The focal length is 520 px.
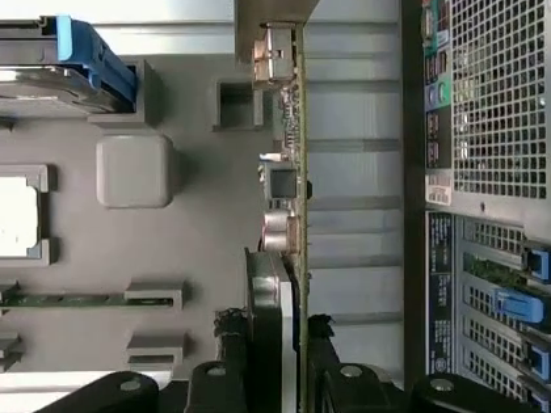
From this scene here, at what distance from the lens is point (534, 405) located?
230 mm

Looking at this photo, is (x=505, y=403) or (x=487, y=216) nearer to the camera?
(x=505, y=403)

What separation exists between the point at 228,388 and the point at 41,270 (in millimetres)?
270

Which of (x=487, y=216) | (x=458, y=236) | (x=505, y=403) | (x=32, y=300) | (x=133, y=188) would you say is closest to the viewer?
(x=505, y=403)

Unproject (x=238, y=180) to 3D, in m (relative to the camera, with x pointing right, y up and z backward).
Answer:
(-0.025, 0.018, -0.342)

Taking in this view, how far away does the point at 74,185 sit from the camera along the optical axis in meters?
0.330

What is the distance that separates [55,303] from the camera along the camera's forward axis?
1.030 ft

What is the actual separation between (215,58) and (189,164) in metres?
0.072

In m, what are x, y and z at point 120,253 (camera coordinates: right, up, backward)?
(-0.103, -0.031, -0.337)

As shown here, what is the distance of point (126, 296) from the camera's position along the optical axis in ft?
1.037

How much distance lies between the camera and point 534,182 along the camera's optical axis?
0.226m

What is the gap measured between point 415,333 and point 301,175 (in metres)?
0.240

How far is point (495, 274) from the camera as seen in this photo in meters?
0.299

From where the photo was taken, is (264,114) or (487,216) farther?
(264,114)

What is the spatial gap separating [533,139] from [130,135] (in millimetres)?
169

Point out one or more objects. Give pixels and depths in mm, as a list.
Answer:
- gpu (293, 188): 148 mm

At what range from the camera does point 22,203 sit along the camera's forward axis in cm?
31.3

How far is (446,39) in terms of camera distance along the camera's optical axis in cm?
30.0
